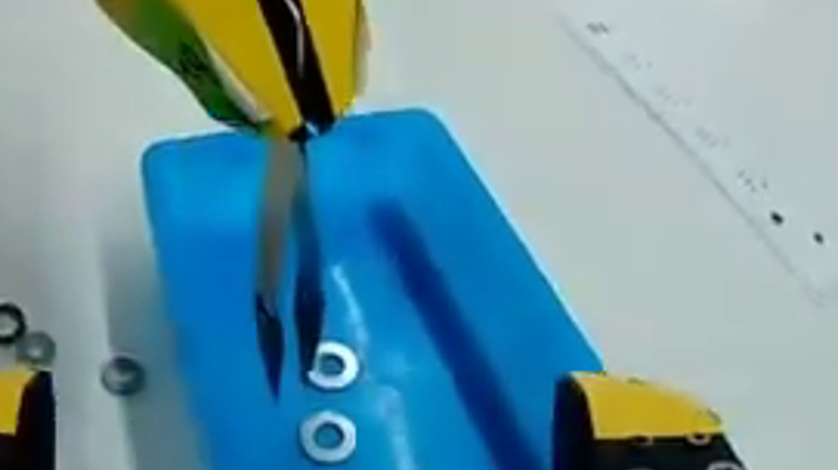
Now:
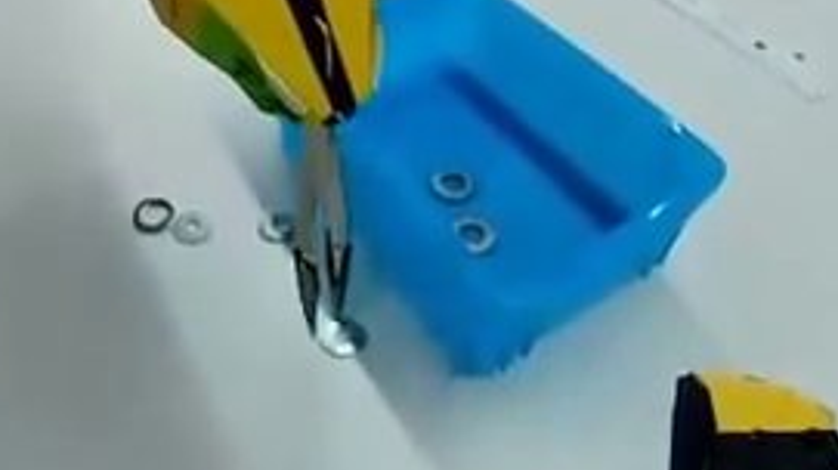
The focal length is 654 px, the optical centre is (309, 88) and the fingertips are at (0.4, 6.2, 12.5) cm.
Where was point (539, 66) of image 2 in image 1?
[473, 236]
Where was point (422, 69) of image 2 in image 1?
[350, 205]
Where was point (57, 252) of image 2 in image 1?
out of view
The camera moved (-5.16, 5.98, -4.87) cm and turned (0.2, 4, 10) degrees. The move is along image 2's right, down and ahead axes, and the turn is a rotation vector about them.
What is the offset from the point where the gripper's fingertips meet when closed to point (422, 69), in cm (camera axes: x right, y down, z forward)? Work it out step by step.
Match in image 1: (350, 205)
Lens distortion: small
Corrected for the turn = (350, 205) rotated by (-0.2, -4, -10) degrees = (324, 202)
Disparity in y = 202 - 69 = 133 px
Pixels from centre = 202 - 88 = 114 px
Depth = (focal length × move down - pixels from centre × move ahead) / disparity = (654 × 5.98 - 114 × (-4.87)) / 133 = (3910.92 - (-555.18)) / 133 = 4466.1 / 133 = 33.6 cm
Right of the camera = (x - centre x) × depth / focal length = (422 - 309) × 33.6 / 654 = 5.8 cm
Down from the camera = (y - centre y) × depth / focal length = (69 - 88) × 33.6 / 654 = -1.0 cm
Offset = (right, down, depth) - fingertips = (5.8, -1.0, 33.6) - (0.4, 6.2, 12.5) = (5.4, -7.2, 21.1) cm
If I closed now, would that point be between the fingertips? no
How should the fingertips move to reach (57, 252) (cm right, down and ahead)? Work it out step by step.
Match in image 1: out of view, so can't triangulate
Estimated depth ≈ 24.6 cm
Right of the camera ≈ -10.2 cm
Down from the camera ≈ 6.6 cm
Offset = (right, down, depth) - fingertips = (-10.2, 6.6, 24.6) - (0.4, 6.2, 12.5) = (-10.6, 0.4, 12.1) cm
If I closed now, would that point be between the fingertips? no
